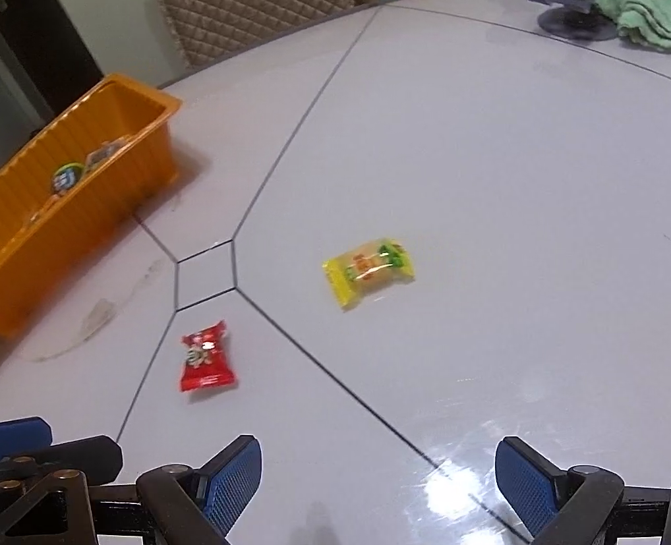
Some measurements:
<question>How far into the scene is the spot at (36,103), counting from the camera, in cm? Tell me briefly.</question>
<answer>The z-distance from the camera to the spot at (36,103) is 263.7 cm.</answer>
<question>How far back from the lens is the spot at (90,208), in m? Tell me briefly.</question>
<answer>From the lens, the spot at (90,208) is about 0.362 m away.</answer>
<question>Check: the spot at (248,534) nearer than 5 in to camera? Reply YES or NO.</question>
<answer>NO.</answer>
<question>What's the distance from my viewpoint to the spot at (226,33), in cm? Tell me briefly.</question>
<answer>The depth of the spot at (226,33) is 106.0 cm.</answer>
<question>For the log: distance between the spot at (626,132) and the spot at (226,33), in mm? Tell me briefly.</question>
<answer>The 3D distance between the spot at (626,132) and the spot at (226,33) comes to 1011 mm.</answer>
